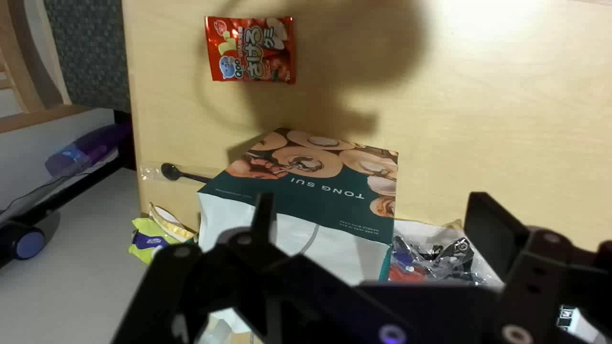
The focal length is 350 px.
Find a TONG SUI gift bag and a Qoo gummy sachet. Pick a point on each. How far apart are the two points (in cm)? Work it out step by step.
TONG SUI gift bag: at (296, 200), depth ≈ 39.1 cm
Qoo gummy sachet: at (252, 49), depth ≈ 54.9 cm
Offset across the image ≈ 23.6 cm
Depth offset = 54.9 − 39.1 = 15.8 cm
Total distance = √(offset across the image² + depth offset²) = √(23.6² + 15.8²) = 28.4 cm
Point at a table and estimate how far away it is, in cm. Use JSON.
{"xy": [478, 124], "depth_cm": 53.2}
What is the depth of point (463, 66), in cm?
50.3
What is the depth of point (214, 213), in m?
0.385
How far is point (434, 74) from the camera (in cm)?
51.7
